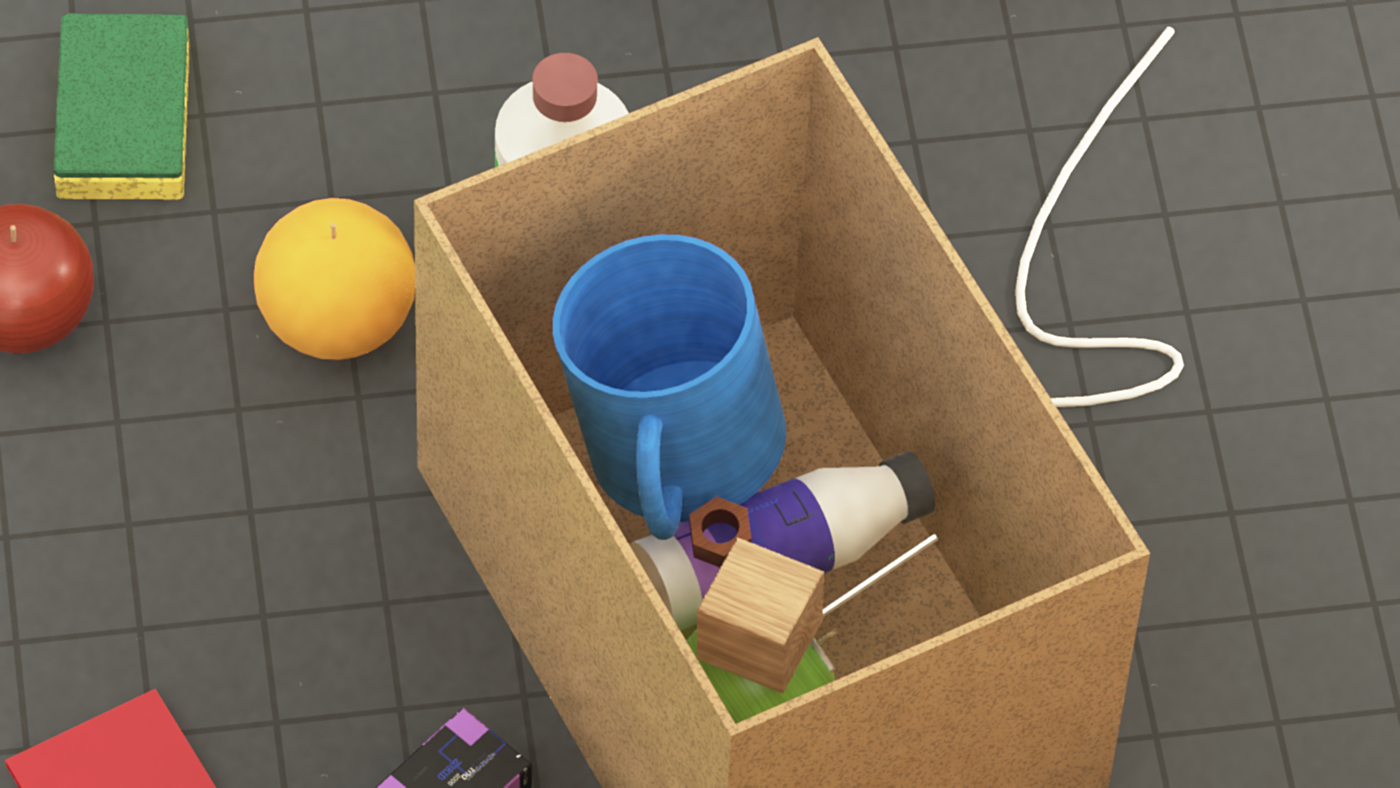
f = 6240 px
distance camera the bottle seen at [796, 526]
No need to be exact. Use a full sentence.
=> The bottle seen at [796, 526] has a depth from the camera of 2.8 m.
Camera distance of pixel [878, 491]? No need to be exact. Use a full sentence.
=> The photo places pixel [878, 491] at a depth of 2.8 m.
What distance separates the sponge seen at [121, 106] from the camera? No need to be exact. Use a full sentence.
=> The depth of the sponge seen at [121, 106] is 3.0 m.
Compute the depth of pixel [878, 782] in camera coordinates. No need to be exact. Use a full sentence.
=> From the viewpoint of this photo, pixel [878, 782] is 2.7 m away.
how far is the sponge seen at [121, 106] from pixel [82, 613] in real life
No need to be exact. Use a full sentence.
=> Taking depth into account, pixel [82, 613] and the sponge seen at [121, 106] are 0.3 m apart.
